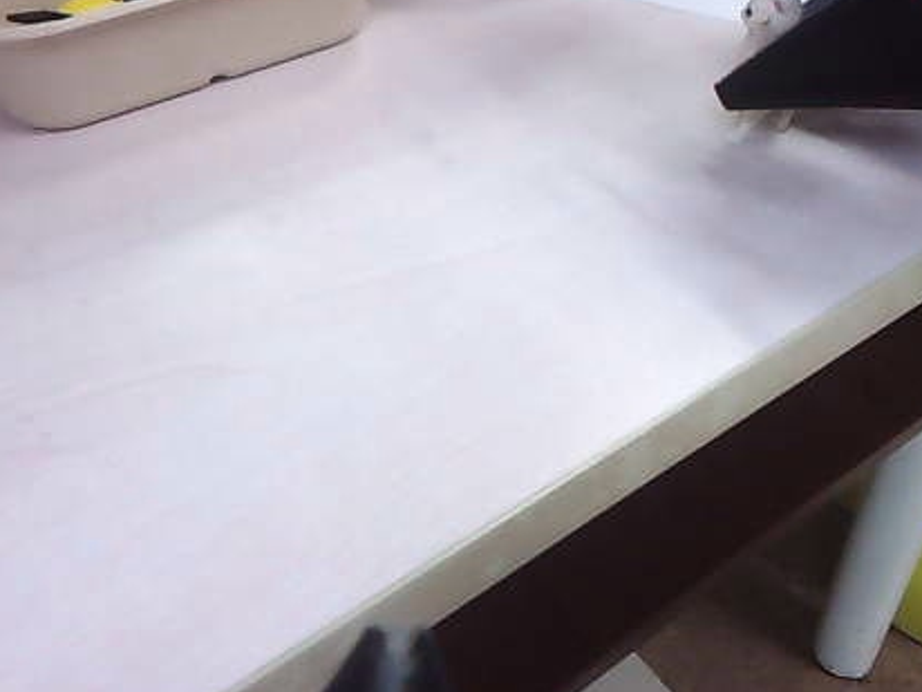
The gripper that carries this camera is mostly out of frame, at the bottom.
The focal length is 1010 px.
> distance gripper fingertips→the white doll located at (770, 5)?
12 inches.
